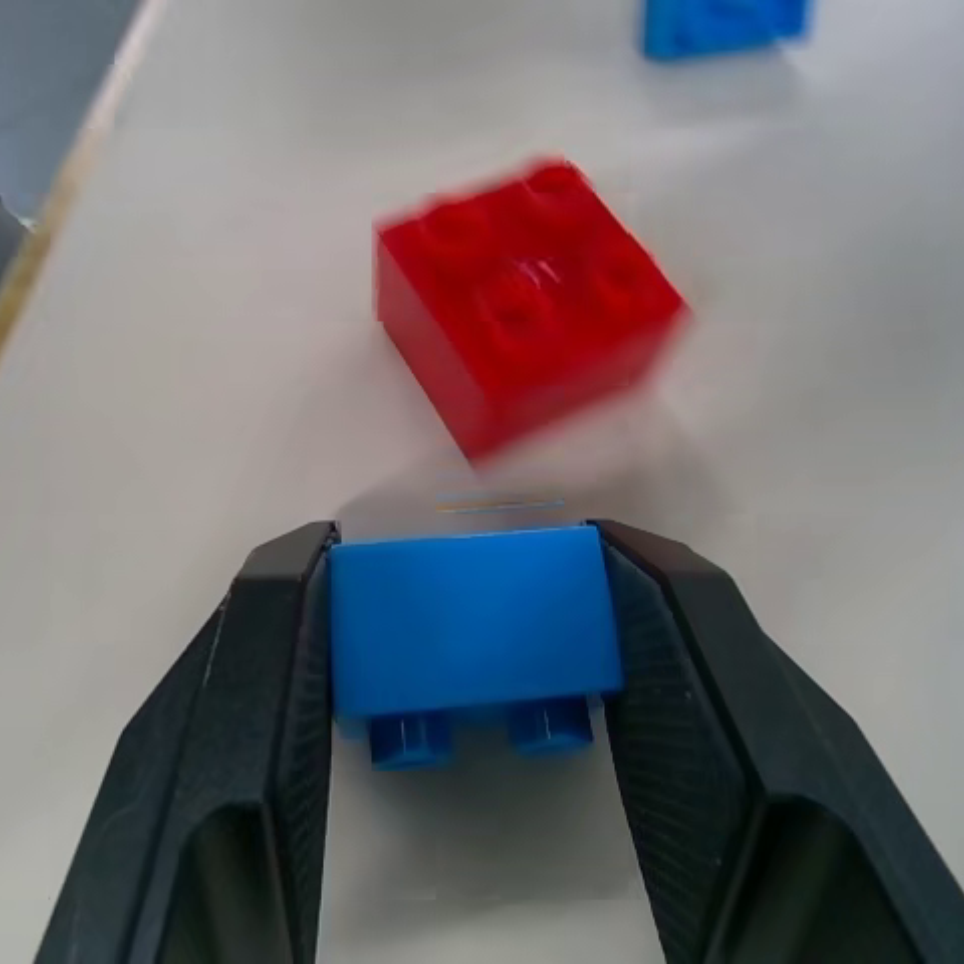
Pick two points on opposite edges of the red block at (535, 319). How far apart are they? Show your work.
Actual span ≈ 3.4 cm
Endpoints: (475, 192), (579, 409)
Span in the image = √((579 - 475)² + (409 - 192)²) = 241 px
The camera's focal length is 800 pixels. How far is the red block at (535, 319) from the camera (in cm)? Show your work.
Depth = focal length × actual span / span in the image = 800 × 3.4 / 241 = 11.3 cm
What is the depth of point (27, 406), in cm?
12.1
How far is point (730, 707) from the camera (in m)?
0.063
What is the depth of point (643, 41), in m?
0.163
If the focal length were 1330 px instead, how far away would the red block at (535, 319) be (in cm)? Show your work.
Depth = focal length × actual span / span in the image = 1330 × 3.4 / 241 = 18.8 cm
